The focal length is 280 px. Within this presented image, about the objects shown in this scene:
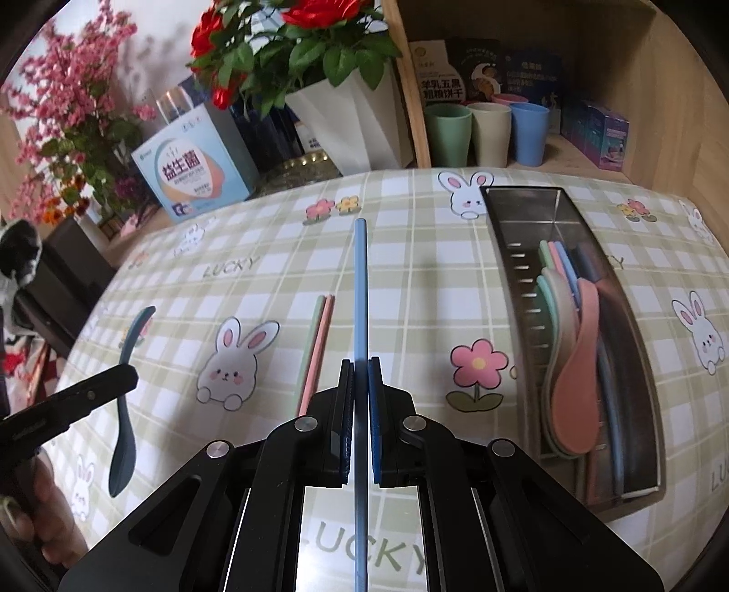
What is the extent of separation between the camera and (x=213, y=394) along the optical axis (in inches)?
8.45

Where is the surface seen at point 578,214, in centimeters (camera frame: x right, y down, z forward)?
(19.8, -8.0, 18.9)

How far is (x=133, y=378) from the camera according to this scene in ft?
0.449

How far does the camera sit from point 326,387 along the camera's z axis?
0.197 m

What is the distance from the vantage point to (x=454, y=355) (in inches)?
7.42

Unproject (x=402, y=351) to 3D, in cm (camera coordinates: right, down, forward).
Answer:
(3.1, 3.5, 20.1)

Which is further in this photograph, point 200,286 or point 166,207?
point 166,207

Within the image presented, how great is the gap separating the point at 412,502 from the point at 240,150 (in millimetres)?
628

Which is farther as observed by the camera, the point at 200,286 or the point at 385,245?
the point at 200,286

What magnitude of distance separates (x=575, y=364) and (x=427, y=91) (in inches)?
20.45

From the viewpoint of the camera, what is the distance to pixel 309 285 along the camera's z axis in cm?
27.0

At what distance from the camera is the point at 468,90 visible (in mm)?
389

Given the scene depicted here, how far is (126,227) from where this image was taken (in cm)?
77.7

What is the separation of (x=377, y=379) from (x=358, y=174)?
0.353m

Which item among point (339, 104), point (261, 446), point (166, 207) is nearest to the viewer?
point (261, 446)

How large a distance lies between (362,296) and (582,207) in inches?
12.30

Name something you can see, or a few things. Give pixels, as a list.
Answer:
- shelf (674, 136)
- utensil tray (510, 254)

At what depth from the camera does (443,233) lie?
0.272 m
